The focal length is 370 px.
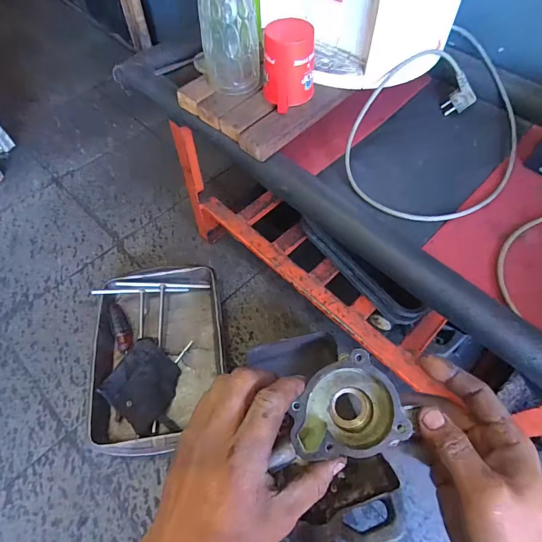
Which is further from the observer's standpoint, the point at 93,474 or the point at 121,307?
the point at 121,307

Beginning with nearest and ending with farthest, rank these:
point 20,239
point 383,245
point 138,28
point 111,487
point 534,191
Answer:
point 383,245 < point 534,191 < point 111,487 < point 20,239 < point 138,28

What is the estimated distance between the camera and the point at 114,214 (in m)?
0.94

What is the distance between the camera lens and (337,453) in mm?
259

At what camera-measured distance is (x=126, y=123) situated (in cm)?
112.4

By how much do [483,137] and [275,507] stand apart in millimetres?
598

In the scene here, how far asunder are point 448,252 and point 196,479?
396 mm

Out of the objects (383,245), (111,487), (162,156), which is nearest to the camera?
(383,245)

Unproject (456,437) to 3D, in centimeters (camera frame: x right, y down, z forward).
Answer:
(12.7, 11.4, 25.4)

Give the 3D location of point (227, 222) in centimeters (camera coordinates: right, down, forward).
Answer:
(-8.6, -9.6, 73.5)

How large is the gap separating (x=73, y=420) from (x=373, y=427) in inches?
25.00

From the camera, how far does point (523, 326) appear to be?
373mm

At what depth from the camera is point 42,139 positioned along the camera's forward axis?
1.08m

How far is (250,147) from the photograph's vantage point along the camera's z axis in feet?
1.62

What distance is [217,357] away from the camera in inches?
28.84

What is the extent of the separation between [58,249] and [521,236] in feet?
3.05

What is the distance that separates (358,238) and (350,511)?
454mm

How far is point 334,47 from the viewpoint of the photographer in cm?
55.7

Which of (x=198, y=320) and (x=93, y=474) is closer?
(x=93, y=474)

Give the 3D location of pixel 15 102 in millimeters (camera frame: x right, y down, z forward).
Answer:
(-793, -522, 1152)

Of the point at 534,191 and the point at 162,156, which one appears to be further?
the point at 162,156

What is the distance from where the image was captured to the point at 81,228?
0.92 m

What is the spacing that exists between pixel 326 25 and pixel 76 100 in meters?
0.96
